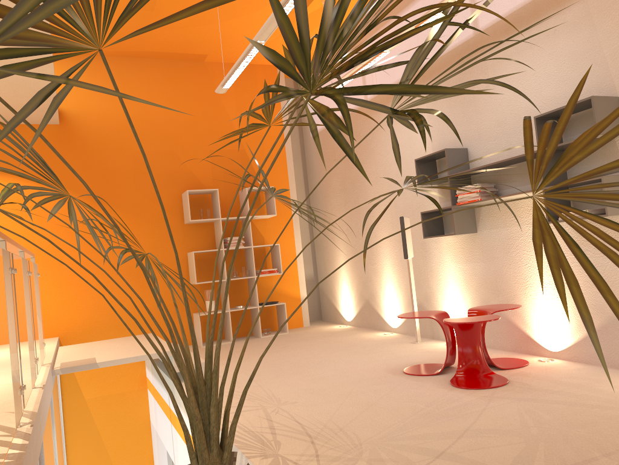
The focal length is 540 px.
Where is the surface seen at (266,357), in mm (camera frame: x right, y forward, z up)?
(-445, 5595, -1303)

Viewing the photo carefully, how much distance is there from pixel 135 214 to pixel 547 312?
16.4 ft

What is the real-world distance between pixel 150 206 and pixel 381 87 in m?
6.14

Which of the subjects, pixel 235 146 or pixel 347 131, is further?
pixel 235 146

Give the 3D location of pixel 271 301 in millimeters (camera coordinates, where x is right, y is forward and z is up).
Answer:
(-542, 7571, -969)

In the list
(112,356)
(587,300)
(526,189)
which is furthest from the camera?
(112,356)

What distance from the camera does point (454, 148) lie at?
16.1ft

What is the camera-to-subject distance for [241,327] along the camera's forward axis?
7370mm

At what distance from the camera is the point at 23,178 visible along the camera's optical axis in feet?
21.2

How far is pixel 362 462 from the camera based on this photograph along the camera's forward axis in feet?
8.38

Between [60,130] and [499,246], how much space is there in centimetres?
533

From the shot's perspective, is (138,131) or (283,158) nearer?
(138,131)

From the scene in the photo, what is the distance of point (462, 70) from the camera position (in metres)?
1.83

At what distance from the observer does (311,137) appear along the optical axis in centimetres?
807

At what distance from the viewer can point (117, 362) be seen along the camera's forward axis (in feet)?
15.0

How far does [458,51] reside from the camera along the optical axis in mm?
4971

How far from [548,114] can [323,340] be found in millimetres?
3616

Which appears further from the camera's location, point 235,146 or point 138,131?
point 235,146

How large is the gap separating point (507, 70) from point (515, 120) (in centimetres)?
43

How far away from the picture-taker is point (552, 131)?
13.0 feet

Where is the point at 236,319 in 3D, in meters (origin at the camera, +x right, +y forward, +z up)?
(-1.00, 7.35, -1.20)

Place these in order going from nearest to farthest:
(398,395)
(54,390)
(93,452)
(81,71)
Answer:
1. (81,71)
2. (398,395)
3. (54,390)
4. (93,452)

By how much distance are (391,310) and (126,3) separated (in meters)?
4.49
